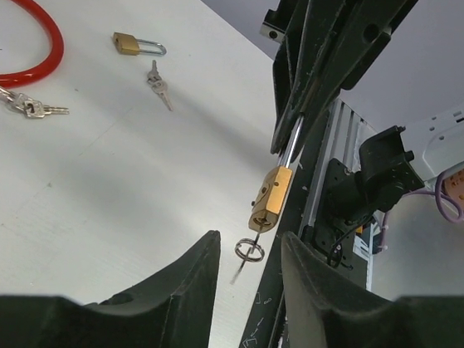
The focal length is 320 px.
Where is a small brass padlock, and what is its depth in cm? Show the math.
Pixel: (126, 44)
Edge pixels: (114, 42), (166, 51)
Size in pixels = √((166 − 114)² + (51 − 42)²) = 53 px
True size ≈ 7.4 cm
Depth = focal length × true size ÷ size in pixels = 320 × 7.4 ÷ 53 = 44.7 cm
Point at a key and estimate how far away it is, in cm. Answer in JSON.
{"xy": [159, 87], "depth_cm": 43.1}
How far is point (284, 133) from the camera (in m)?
0.188
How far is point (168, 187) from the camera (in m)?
0.370
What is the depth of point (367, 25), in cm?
16.7
